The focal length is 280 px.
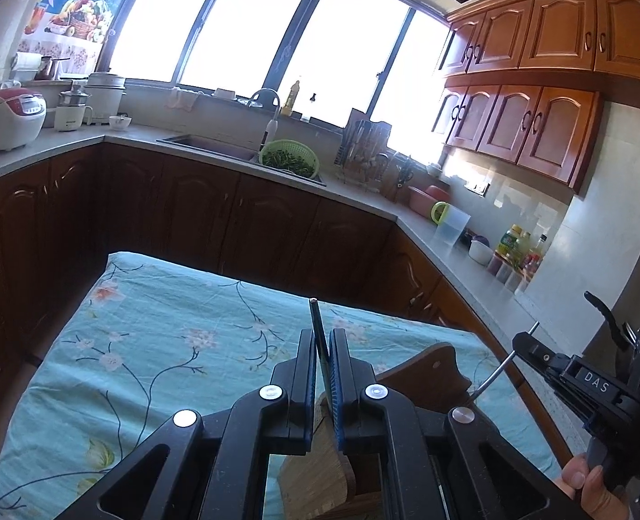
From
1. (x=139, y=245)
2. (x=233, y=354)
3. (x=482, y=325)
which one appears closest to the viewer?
(x=233, y=354)

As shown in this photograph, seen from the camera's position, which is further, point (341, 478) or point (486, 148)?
point (486, 148)

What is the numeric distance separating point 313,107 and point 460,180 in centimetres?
109.2

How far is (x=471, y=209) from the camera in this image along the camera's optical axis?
155.5 cm

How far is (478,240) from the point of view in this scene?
1212 millimetres

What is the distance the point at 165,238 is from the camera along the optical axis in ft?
3.656

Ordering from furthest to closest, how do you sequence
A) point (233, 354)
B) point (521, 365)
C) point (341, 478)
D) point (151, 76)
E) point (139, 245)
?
point (151, 76), point (139, 245), point (521, 365), point (233, 354), point (341, 478)

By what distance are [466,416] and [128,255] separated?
1.569ft

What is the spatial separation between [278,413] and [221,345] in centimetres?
27.0

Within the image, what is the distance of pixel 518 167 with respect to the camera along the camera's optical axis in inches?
37.07

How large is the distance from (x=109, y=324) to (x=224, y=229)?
92.8 cm

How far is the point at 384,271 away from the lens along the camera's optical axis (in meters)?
1.238

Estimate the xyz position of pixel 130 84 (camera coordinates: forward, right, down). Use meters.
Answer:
(1.169, -1.146, -1.075)

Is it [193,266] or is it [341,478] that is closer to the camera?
[341,478]

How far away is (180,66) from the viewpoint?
1304mm

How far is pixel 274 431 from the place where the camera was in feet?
0.217

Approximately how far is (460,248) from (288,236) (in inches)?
30.98

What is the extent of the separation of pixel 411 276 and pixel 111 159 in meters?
1.325

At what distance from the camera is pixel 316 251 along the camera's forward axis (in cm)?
127.5

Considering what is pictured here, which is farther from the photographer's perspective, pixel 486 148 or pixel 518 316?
pixel 486 148

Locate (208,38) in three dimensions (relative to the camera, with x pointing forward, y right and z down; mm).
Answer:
(1270, -706, -1404)

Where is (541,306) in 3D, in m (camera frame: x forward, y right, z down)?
(0.739, 0.759, 0.153)

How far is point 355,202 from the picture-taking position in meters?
1.193
